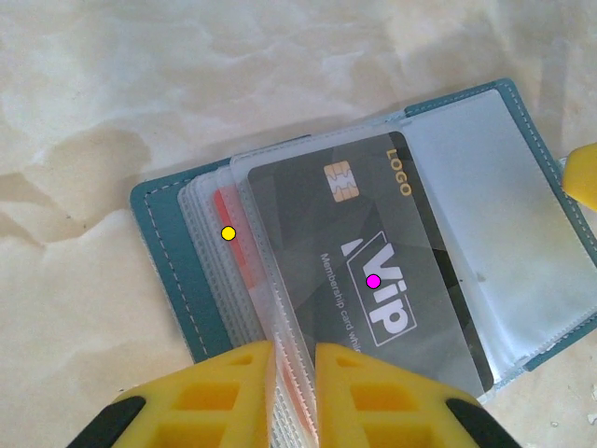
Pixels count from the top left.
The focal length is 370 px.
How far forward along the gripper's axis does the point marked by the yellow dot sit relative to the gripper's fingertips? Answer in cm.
Roughly 1.6 cm
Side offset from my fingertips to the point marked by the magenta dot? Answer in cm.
2.2 cm right
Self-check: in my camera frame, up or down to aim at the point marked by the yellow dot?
Up
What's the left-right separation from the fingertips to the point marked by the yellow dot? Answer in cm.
1.8 cm left
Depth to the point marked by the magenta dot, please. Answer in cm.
Roughly 10.5 cm
